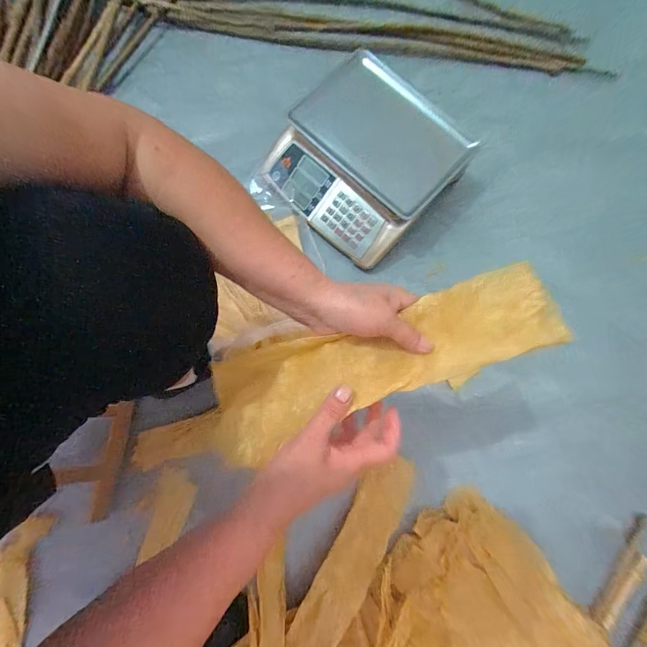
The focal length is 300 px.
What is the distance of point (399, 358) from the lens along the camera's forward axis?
292 mm

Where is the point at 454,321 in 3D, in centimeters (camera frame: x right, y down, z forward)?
(12.8, -0.2, 29.5)

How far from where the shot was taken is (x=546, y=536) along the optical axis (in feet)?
1.944

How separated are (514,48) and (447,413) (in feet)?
3.030

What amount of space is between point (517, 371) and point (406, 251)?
340 millimetres

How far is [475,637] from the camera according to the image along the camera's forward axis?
519 mm

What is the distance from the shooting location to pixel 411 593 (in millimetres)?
511

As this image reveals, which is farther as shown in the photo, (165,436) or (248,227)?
(165,436)

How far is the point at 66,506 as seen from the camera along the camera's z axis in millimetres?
539

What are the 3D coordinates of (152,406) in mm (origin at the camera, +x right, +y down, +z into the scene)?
(-330, 160, 581)

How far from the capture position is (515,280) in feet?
0.942

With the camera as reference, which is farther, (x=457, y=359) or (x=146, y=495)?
(x=146, y=495)

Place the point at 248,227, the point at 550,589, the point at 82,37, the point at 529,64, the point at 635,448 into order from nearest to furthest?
the point at 248,227, the point at 550,589, the point at 635,448, the point at 529,64, the point at 82,37

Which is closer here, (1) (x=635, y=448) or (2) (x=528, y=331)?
(2) (x=528, y=331)

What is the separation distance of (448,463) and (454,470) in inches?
0.56

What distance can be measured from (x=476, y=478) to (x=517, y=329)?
422 millimetres

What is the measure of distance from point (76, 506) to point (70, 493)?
0.081 feet

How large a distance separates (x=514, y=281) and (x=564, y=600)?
0.615 metres

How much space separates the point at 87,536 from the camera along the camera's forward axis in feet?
1.734

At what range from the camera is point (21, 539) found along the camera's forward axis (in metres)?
0.513

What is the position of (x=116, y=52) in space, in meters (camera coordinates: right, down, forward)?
(-0.623, -0.817, 0.908)

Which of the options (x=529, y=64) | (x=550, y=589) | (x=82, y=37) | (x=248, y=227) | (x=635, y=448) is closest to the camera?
(x=248, y=227)

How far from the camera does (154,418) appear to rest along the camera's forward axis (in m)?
0.584
